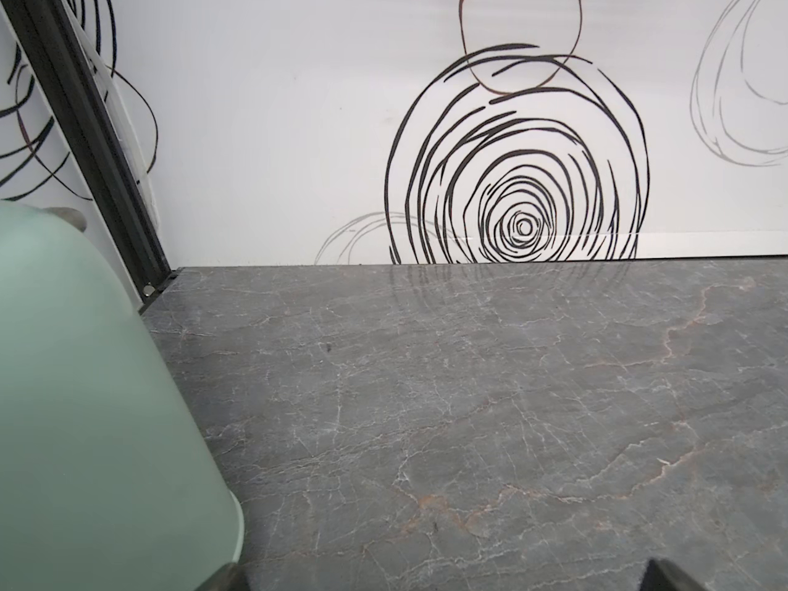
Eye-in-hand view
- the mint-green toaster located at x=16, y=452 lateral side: left
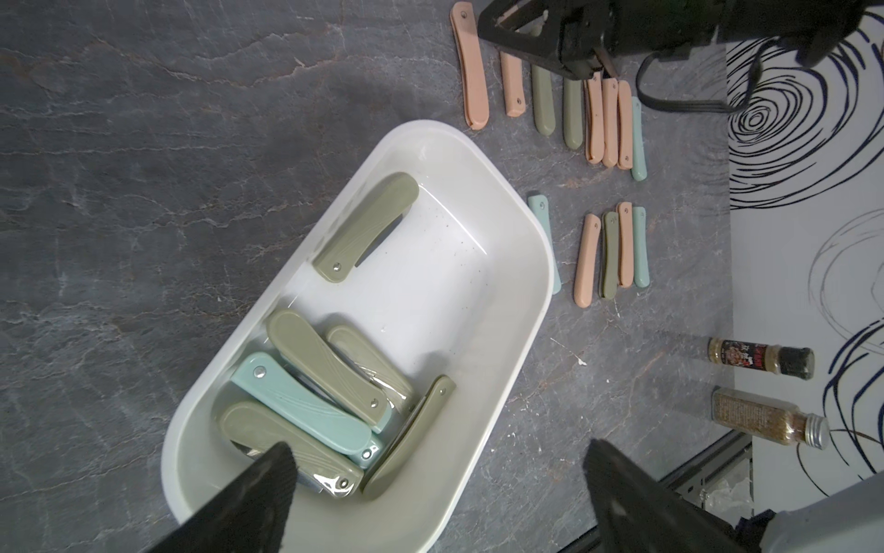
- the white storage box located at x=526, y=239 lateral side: right
